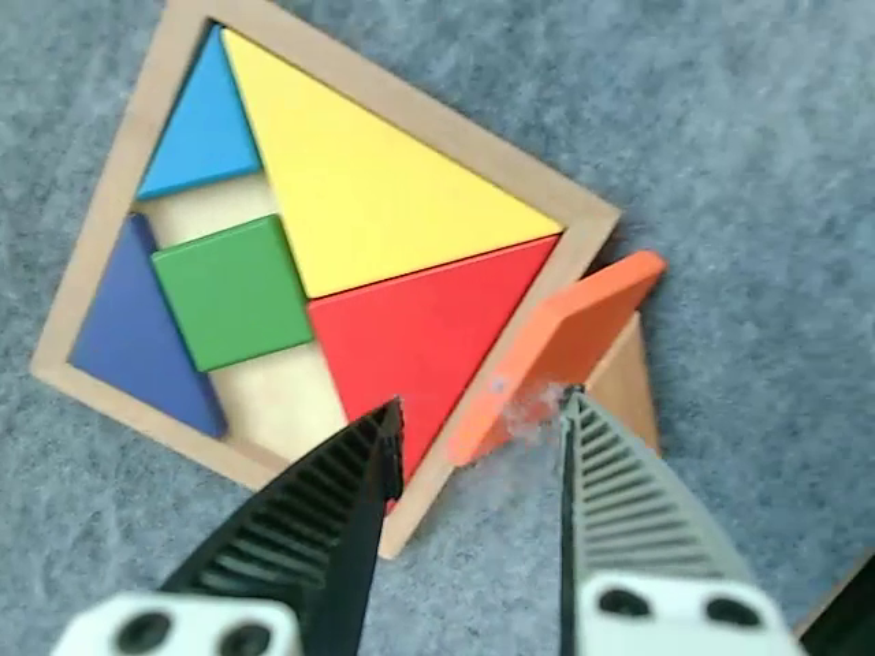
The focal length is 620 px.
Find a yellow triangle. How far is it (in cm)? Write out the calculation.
Pixel: (371, 179)
Edges: (304, 282), (395, 127)
Span in pixels = sqrt((395 - 304)^2 + (282 - 127)^2) = 180 px
Physical span ≈ 4.6 cm
Depth = focal length * physical span / span in pixels = 620 * 4.6 / 180 = 15.8 cm
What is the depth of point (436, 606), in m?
0.201
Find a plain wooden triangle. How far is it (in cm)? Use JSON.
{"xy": [629, 390], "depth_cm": 16.6}
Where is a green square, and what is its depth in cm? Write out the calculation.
Pixel: (234, 290)
Edges: (173, 316), (297, 275)
Span in pixels = sqrt((297 - 173)^2 + (316 - 275)^2) = 131 px
Physical span ≈ 3.6 cm
Depth = focal length * physical span / span in pixels = 620 * 3.6 / 131 = 17.0 cm
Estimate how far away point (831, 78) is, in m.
0.148
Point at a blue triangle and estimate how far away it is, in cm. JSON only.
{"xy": [207, 130], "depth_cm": 15.4}
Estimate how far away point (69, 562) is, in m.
0.206
